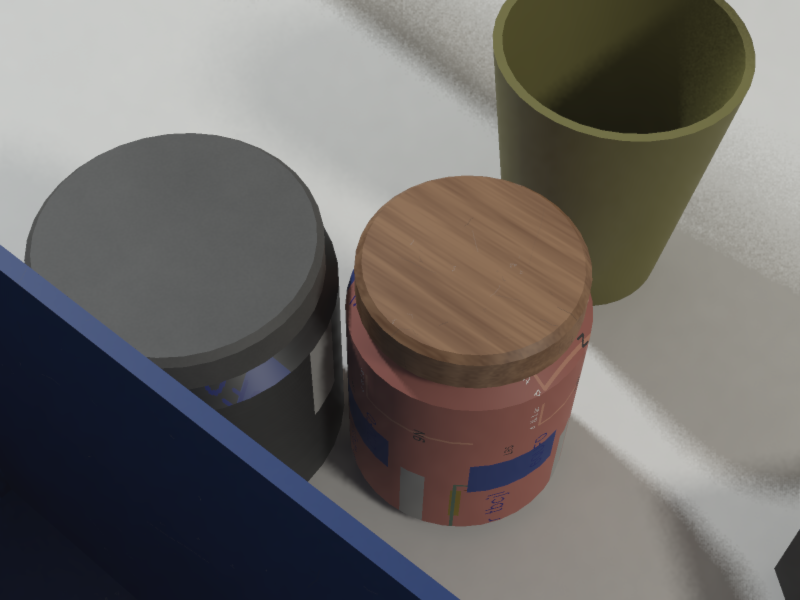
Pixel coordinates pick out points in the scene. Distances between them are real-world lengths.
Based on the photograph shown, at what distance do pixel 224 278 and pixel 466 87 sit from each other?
0.21 m

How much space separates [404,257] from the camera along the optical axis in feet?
1.10

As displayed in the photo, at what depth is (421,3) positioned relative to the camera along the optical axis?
53.8 centimetres

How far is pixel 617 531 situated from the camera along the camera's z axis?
1.296ft

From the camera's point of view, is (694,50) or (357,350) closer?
(357,350)

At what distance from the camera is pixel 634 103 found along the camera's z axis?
43.9 cm

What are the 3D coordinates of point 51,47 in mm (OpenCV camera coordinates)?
(-146, -106, 519)

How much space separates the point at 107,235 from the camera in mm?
341

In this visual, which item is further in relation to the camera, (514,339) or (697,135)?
(697,135)

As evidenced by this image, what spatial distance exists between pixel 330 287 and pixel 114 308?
0.204ft

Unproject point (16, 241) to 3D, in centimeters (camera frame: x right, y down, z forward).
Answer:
(-14.2, -2.2, 45.9)

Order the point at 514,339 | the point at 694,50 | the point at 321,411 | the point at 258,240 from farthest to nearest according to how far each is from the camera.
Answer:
the point at 694,50 → the point at 321,411 → the point at 258,240 → the point at 514,339

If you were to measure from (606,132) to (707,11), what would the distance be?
2.75 inches

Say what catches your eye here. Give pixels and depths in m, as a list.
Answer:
- cup (618,91): 0.438 m

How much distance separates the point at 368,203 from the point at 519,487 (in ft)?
0.47

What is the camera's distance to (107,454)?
0.28 meters

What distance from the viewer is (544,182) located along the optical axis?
1.280ft

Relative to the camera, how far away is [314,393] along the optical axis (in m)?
0.36
